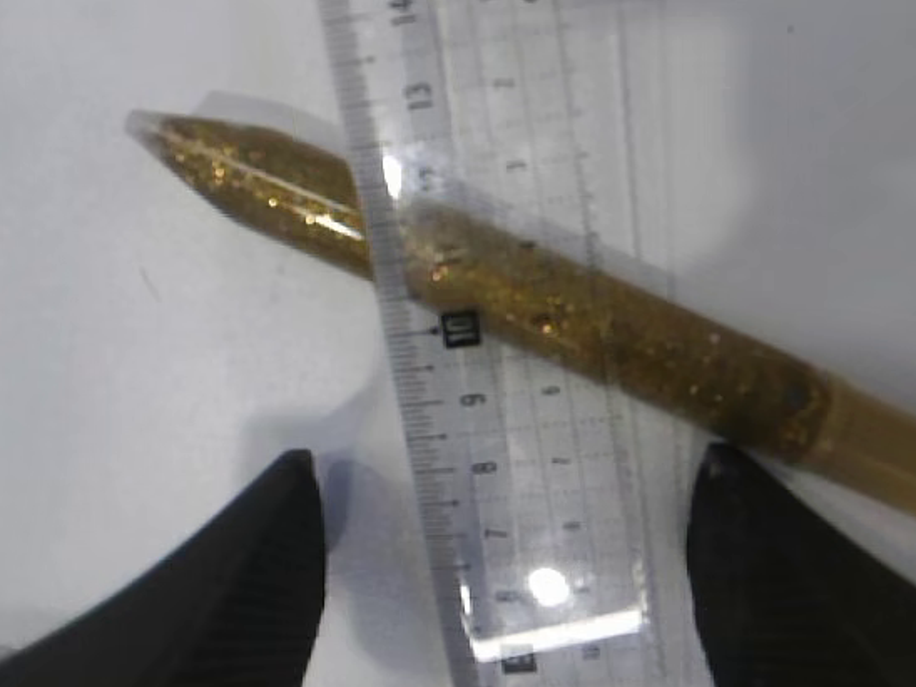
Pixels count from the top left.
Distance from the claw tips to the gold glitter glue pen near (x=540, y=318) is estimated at 27 mm.
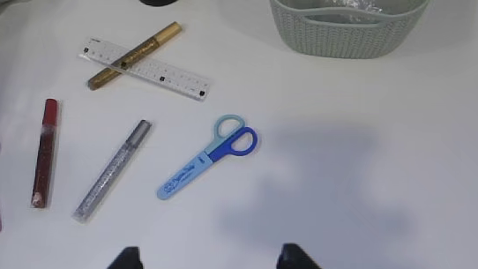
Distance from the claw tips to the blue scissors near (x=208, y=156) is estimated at 339 mm.
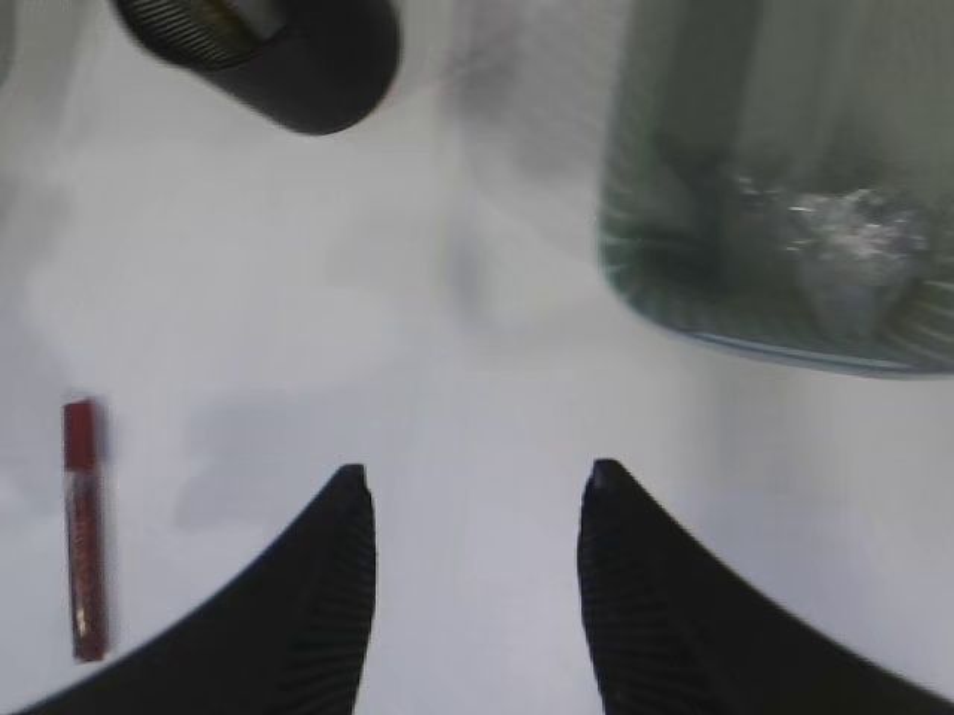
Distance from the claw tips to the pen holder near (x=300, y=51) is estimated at 206 mm.
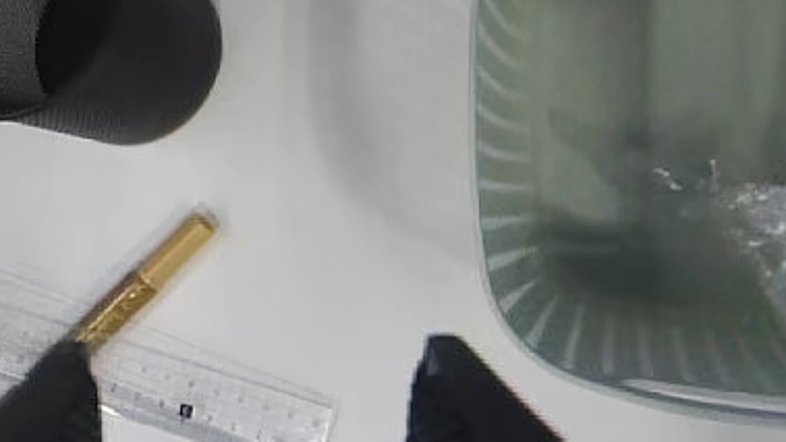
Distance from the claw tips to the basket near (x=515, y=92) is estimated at 246 mm.
